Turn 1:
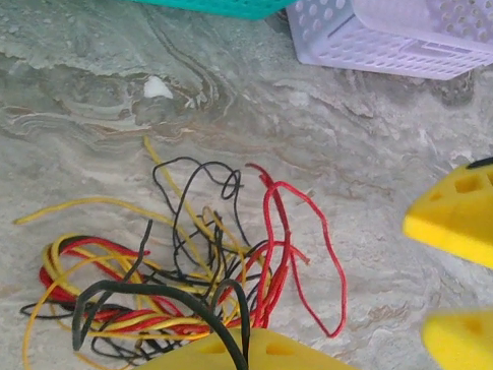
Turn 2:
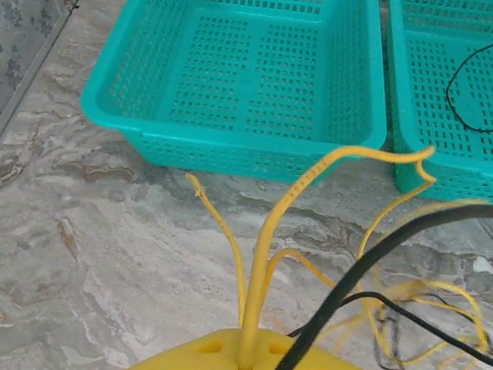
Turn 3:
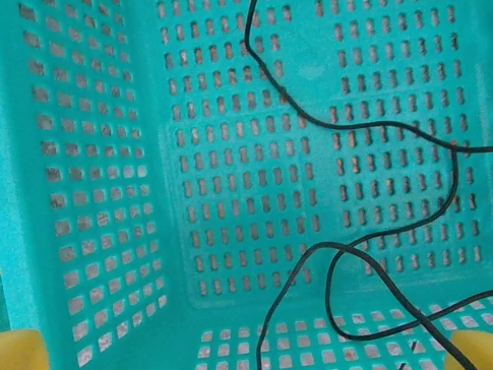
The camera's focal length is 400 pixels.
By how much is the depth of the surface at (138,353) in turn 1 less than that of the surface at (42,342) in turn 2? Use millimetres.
92
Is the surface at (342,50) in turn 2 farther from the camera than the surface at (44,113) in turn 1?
Yes
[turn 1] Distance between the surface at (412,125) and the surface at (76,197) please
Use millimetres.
354
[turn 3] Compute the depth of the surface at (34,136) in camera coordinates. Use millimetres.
147
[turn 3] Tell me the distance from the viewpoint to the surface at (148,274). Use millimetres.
211
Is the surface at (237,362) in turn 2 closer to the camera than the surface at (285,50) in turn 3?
Yes
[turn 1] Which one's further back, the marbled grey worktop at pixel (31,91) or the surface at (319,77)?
surface at (319,77)
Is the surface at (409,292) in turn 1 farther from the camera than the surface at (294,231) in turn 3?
Yes
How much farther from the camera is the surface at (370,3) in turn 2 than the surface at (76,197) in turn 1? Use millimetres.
191
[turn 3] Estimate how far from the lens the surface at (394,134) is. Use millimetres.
229
